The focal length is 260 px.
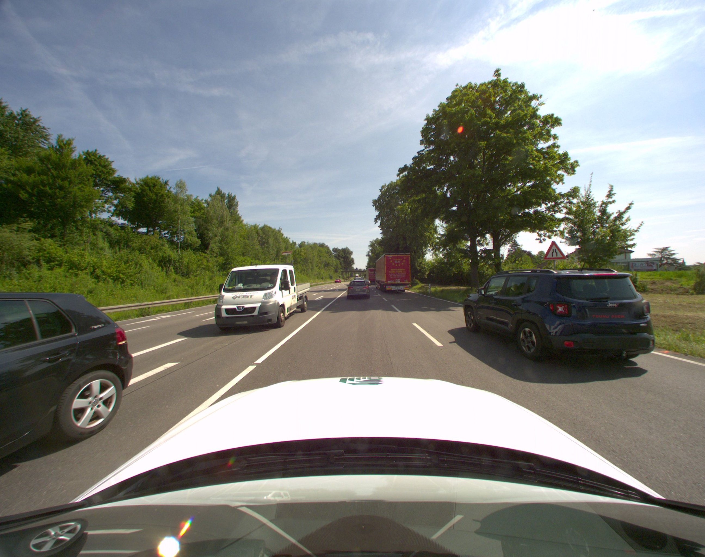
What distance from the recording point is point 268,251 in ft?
199

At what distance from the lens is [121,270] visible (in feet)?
72.5

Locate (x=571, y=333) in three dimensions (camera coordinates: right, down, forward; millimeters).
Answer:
(3113, 815, 3840)

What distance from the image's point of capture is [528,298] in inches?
194

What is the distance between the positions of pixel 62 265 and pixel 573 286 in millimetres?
29384

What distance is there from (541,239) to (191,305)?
2828 cm

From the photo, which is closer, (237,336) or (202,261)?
(237,336)

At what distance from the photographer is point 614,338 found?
3699 millimetres

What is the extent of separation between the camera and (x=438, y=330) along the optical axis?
24.9ft

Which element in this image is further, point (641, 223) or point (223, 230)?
point (223, 230)

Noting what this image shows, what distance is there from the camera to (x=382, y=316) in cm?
1055

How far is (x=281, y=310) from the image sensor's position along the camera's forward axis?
28.7ft

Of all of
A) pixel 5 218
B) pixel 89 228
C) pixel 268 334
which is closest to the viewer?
pixel 268 334

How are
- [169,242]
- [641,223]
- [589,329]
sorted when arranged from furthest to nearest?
[169,242], [641,223], [589,329]

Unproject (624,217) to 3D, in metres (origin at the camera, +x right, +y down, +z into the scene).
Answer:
(14.36, -3.14, 14.19)

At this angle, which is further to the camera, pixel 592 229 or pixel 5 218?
pixel 5 218

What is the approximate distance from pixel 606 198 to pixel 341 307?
644 inches

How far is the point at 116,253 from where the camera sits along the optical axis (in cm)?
2775

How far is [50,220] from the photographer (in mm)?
24100

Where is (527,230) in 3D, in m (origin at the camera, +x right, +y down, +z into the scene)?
(15.63, -4.19, 24.28)

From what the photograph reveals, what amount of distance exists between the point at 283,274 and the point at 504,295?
23.0ft

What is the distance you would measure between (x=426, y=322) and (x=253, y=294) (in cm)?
568

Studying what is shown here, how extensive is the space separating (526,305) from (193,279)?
3580cm
